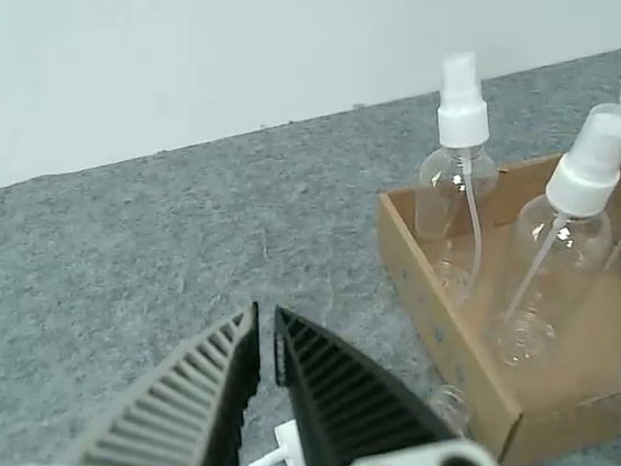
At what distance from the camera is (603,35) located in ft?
1.66

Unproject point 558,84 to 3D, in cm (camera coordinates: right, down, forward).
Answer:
(23.2, -13.8, 47.5)

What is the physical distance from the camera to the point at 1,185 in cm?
44.8

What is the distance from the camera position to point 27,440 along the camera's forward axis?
0.823 ft

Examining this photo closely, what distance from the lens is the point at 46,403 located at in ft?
0.87

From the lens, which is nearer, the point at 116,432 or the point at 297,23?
the point at 116,432

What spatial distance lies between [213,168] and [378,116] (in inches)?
5.94

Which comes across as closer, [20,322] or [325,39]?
[20,322]

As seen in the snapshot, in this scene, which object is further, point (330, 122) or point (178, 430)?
point (330, 122)

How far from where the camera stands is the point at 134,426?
85 mm

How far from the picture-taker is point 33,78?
0.40 meters

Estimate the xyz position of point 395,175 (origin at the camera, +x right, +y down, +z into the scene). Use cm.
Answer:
(6.5, -4.4, 38.6)

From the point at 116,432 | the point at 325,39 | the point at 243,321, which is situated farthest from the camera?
the point at 325,39

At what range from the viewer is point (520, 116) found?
0.45 metres

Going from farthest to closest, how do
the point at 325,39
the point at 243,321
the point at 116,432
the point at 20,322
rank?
1. the point at 325,39
2. the point at 20,322
3. the point at 243,321
4. the point at 116,432

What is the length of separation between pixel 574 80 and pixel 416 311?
0.33 m

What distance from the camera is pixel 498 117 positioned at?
450 mm

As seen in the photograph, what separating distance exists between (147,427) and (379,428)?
0.04 metres

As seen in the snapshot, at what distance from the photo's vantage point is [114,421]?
0.09 metres

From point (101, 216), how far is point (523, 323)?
0.981 feet

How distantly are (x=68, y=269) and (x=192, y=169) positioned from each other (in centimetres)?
12.5

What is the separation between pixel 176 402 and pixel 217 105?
39.2 cm

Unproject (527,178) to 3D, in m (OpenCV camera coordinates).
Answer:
(0.140, -0.035, 0.327)
